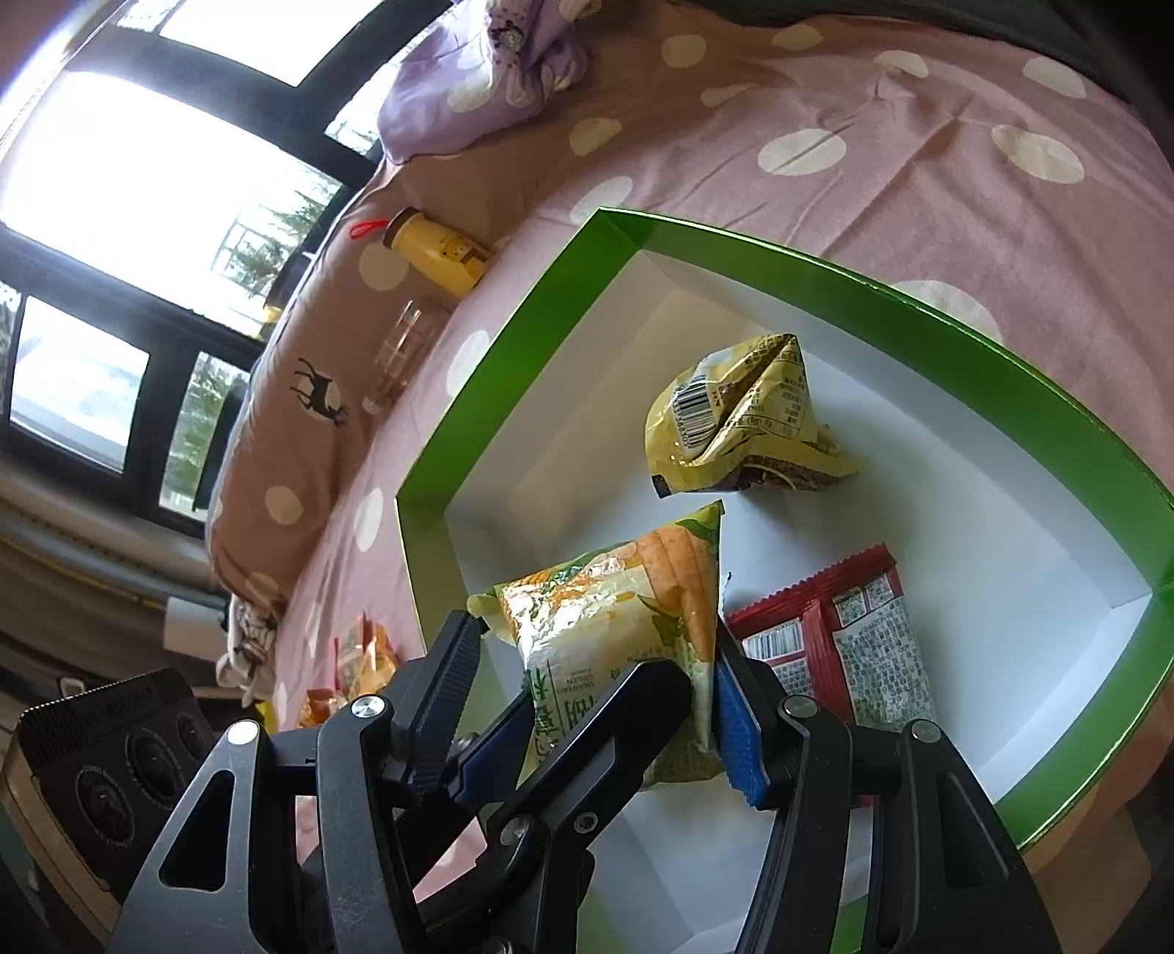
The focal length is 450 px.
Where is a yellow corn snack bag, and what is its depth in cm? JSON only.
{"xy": [735, 422], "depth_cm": 13.6}
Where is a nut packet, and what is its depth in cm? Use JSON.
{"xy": [837, 641], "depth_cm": 12.2}
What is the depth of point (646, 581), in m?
0.11
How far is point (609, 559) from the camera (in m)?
0.11
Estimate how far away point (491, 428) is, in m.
0.25
